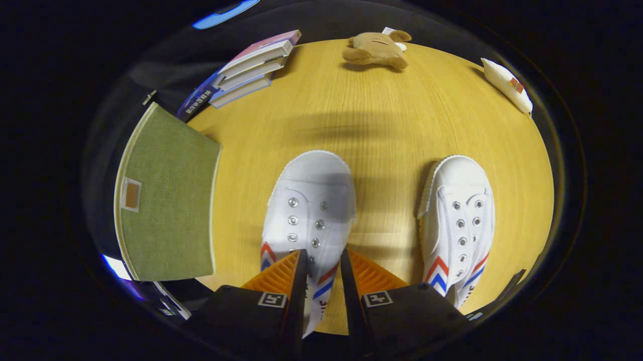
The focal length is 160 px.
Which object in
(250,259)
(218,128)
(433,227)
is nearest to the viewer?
(433,227)

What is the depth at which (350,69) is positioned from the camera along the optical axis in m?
0.24

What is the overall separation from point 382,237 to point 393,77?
11.47 inches

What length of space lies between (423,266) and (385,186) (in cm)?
12.0

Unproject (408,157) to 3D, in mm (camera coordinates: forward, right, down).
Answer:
(175, 97, -40)

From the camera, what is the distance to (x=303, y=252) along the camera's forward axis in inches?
5.48

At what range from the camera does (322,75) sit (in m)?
0.25

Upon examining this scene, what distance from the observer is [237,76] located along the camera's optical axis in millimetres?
239

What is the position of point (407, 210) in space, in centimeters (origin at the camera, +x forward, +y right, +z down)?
(16.4, 8.9, 2.9)

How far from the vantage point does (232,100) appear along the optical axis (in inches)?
11.75

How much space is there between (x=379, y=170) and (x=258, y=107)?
0.877ft

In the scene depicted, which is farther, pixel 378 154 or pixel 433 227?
pixel 378 154

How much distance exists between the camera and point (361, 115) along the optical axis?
0.20m

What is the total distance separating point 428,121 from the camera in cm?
17.5

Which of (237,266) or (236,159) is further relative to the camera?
(236,159)

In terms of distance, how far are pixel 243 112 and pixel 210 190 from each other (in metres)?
0.20

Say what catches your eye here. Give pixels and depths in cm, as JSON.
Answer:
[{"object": "table", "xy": [381, 120], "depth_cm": 19.5}]

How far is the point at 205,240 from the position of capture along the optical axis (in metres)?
0.21
